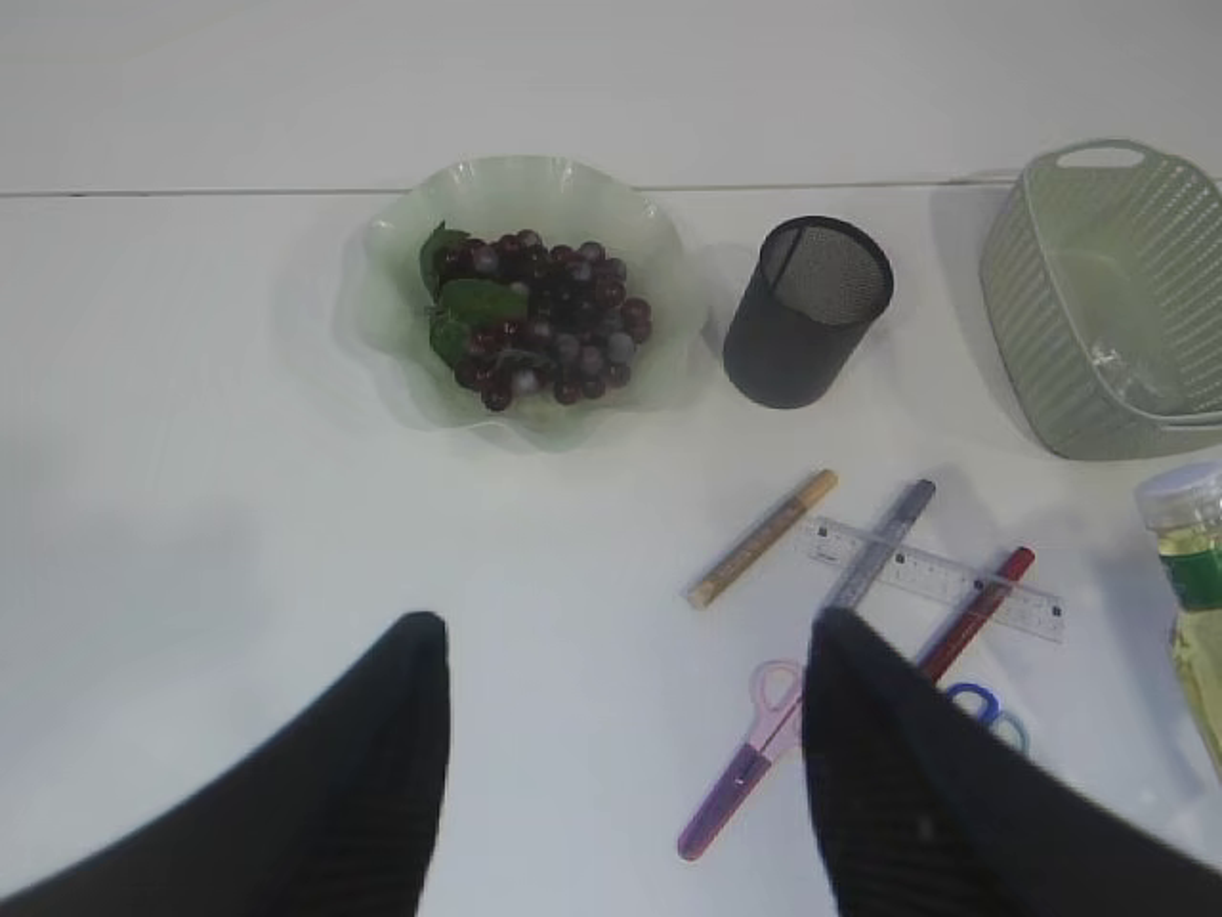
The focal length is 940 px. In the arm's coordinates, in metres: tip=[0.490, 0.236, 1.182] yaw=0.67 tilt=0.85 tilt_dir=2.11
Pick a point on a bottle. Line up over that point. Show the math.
Bottle: pixel (1194, 526)
Where the gripper would land: (500, 848)
Gap right in the picture ≈ 0.310 m
Gap up in the picture ≈ 0.137 m
Picture right, in the arm's axes = (cos(yaw), sin(yaw)) = (cos(0.67), sin(0.67)) = (0.784, 0.621)
Picture up, in the arm's axes = (-sin(yaw), cos(yaw)) = (-0.621, 0.784)
Move = gap right × picture right + gap up × picture up = 0.310 × (0.784, 0.621) + 0.137 × (-0.621, 0.784) = (0.158, 0.300) m
Target = tip + move = (0.490, 0.236) + (0.158, 0.300) = (0.648, 0.536) m
Distance to move = √(0.158² + 0.300²) = 0.339 m
Lined up already (within 0.02 m)? 0.339 ≥ 0.02, so no
